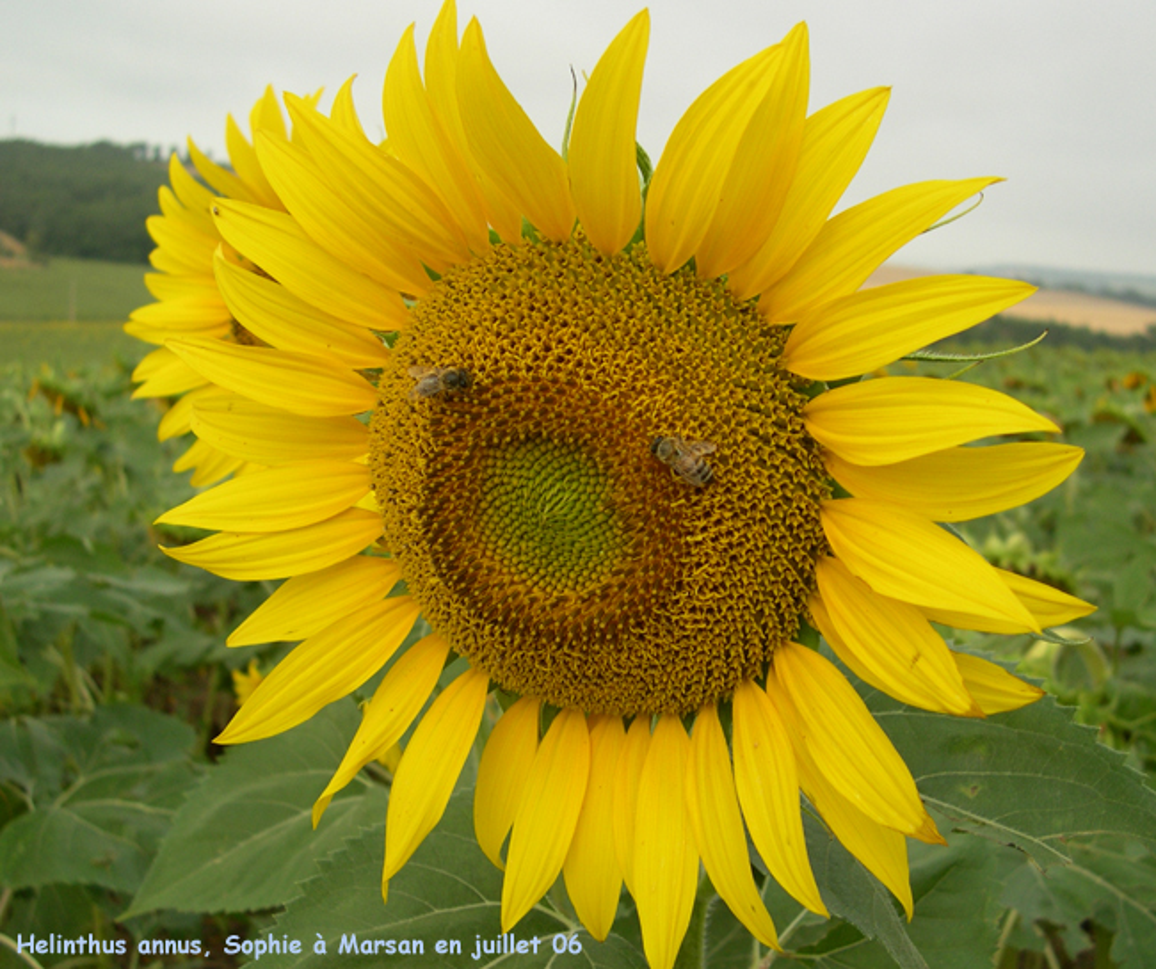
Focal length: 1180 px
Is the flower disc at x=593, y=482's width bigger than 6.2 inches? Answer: No
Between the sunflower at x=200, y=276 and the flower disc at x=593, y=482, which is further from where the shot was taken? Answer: The sunflower
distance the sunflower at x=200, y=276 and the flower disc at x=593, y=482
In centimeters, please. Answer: 19.8 centimeters
